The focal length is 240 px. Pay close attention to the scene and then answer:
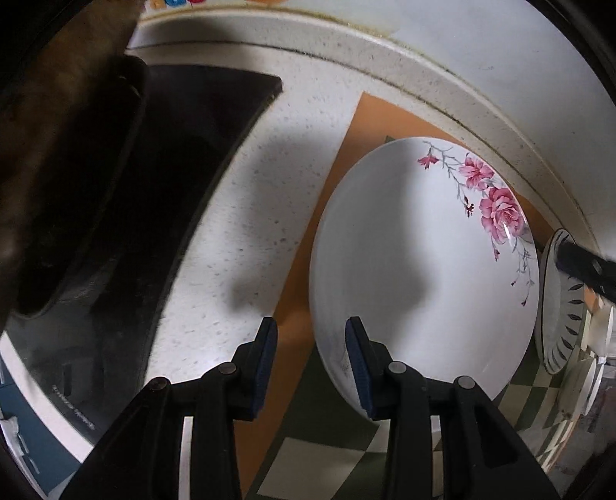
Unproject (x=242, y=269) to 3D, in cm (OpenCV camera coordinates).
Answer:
(-3.9, 0.5, 13.4)

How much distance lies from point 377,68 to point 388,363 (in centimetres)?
24.2

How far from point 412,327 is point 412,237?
61 millimetres

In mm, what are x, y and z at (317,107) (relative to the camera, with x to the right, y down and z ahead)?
(6, -117, 152)

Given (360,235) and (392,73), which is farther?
(392,73)

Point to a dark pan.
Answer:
[57, 173]

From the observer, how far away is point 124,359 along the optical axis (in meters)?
0.116

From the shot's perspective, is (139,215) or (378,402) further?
(139,215)

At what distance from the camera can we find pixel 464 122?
0.549 feet

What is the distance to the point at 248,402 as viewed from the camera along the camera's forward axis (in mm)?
62

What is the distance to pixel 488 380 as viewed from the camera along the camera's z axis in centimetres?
13.1

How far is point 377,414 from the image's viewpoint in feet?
0.208

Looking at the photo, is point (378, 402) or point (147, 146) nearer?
point (378, 402)

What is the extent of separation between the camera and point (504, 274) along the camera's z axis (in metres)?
0.145

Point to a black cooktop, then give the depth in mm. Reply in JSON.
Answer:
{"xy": [173, 173], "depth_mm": 133}

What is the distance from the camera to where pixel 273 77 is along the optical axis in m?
0.151

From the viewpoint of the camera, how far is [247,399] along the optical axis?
0.063 meters

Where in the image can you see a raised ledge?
[385, 53]

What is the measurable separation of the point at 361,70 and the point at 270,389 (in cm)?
26.7

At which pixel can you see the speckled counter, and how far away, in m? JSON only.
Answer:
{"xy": [269, 153], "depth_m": 0.144}

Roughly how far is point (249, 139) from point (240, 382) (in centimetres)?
14.7
